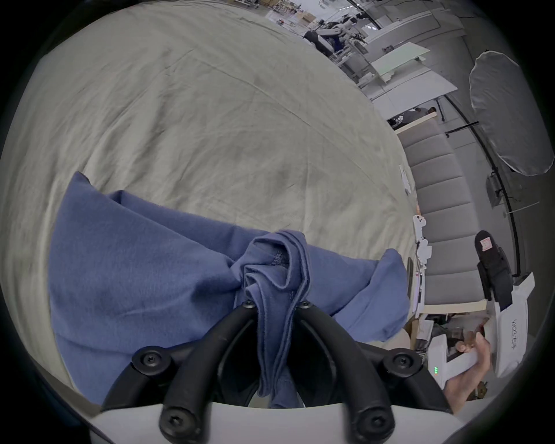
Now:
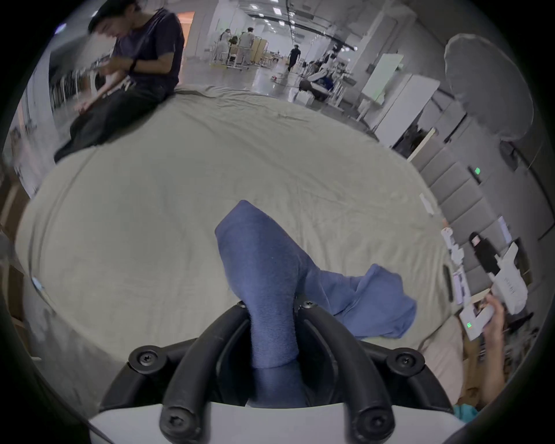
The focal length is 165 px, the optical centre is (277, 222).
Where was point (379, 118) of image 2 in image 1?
[378, 92]
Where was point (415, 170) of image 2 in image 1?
[400, 143]
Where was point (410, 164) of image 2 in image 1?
[396, 135]
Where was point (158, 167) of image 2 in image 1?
out of view
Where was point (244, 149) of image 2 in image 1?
[154, 26]
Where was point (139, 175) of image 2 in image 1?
out of view
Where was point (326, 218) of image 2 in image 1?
[206, 89]
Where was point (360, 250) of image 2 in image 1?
[260, 162]
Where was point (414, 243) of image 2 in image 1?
[382, 209]
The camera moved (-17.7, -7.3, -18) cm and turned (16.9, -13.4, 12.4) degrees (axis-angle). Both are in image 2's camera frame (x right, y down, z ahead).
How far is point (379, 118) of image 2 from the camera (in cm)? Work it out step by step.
In image 1: (378, 92)
Lens distortion: too large to triangulate
Depth: about 272.2 cm
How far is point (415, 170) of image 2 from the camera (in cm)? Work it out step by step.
In image 1: (400, 143)
Lens distortion: too large to triangulate
Depth: about 95.0 cm
